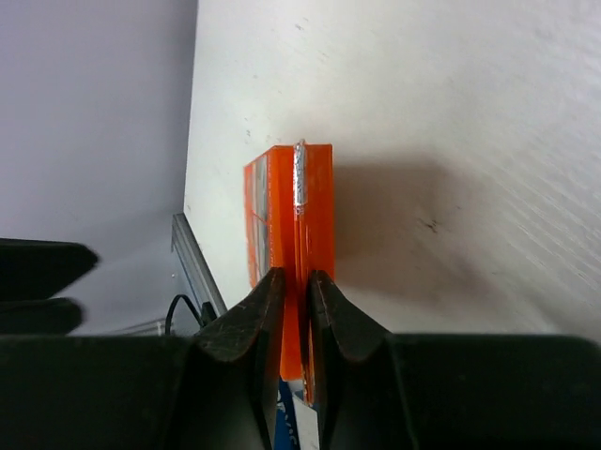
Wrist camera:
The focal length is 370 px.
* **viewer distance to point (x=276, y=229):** 6 in
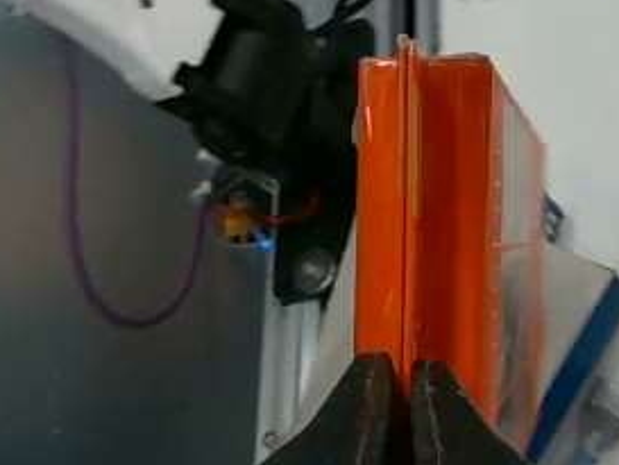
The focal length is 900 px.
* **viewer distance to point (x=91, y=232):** 28 in
